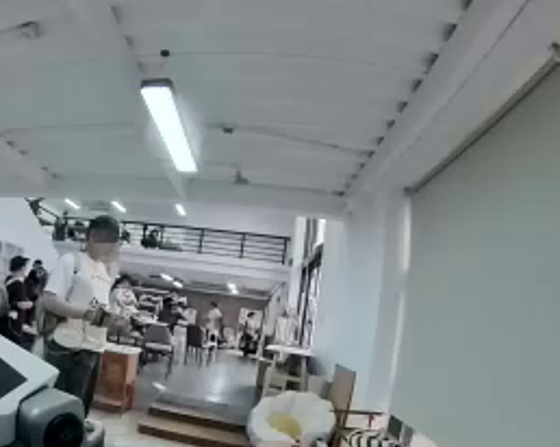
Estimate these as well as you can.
| the spot at (235, 283) depth from viewpoint (metres) | 4.95 |
| depth separation the spot at (361, 307) to the spot at (337, 324) (metres) | 0.60 |
| spatial distance the spot at (337, 324) to the spot at (218, 150) (metres) | 2.39 |
| farther of the spot at (409, 152) and the spot at (170, 170) | spot at (170, 170) |
| camera range to the spot at (326, 367) (metres) | 3.90 |
